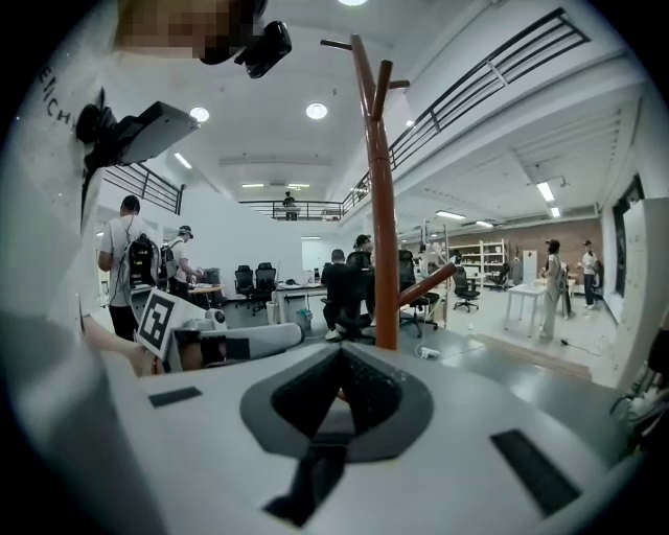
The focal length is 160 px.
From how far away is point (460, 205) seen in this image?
137.06 inches

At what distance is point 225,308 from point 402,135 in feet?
19.519

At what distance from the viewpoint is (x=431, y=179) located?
2276 mm

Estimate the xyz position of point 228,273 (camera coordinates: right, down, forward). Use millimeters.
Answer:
(-3252, 203, 4156)

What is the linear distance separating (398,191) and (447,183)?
1.064 m

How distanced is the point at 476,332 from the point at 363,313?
2.291 m

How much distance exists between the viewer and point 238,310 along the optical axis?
3597 mm

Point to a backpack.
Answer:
(127, 262)

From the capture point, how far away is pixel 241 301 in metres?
4.204

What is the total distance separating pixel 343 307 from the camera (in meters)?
1.773

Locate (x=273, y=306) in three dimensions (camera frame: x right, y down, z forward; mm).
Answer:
(-1130, 707, 2615)

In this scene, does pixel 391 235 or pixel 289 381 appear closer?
pixel 289 381

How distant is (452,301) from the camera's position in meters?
3.700

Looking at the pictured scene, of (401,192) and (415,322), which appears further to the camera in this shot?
(401,192)

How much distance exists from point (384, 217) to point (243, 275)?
193.75 inches

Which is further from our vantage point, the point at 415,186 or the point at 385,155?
the point at 415,186

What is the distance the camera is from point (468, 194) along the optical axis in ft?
9.490

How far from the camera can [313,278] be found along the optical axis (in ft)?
8.229
